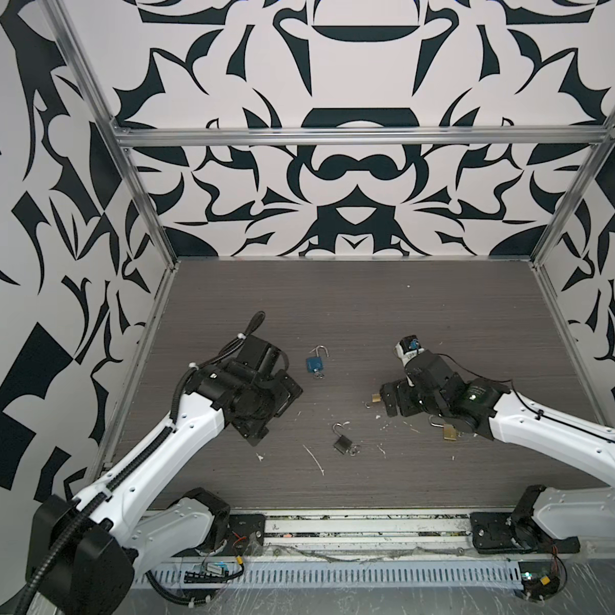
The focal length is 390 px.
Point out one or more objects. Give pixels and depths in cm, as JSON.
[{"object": "white slotted cable duct", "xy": [168, 577], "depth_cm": 71.3}]
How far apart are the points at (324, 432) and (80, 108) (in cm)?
91.9
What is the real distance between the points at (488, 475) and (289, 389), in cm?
47.6
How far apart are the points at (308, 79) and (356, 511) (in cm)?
93.1
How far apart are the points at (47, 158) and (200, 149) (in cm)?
33.8
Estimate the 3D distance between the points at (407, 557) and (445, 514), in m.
0.117
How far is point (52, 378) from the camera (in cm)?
77.4
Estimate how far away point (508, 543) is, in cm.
74.5
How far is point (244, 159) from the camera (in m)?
1.019
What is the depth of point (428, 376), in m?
0.640
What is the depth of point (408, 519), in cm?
79.0
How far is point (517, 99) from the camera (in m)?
0.903
